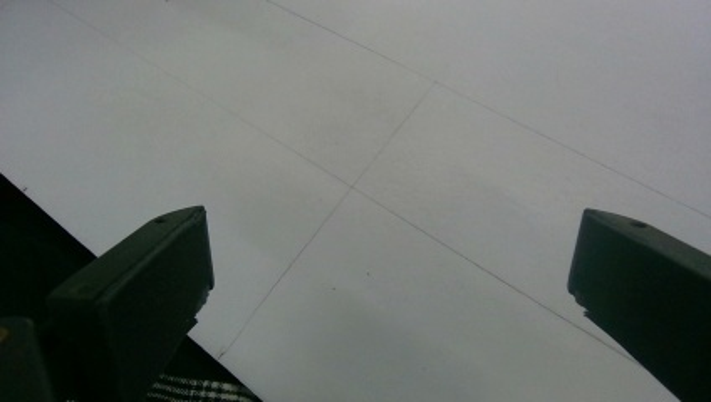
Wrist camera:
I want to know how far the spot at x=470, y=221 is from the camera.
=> 19.6 centimeters
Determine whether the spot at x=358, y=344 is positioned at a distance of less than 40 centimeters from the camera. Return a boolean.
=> true
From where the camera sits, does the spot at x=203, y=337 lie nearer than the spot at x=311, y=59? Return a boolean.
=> true
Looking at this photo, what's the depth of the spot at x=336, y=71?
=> 24.1 centimeters
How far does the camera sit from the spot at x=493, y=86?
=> 23.3 centimeters
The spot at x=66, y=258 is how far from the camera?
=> 19.6 centimeters
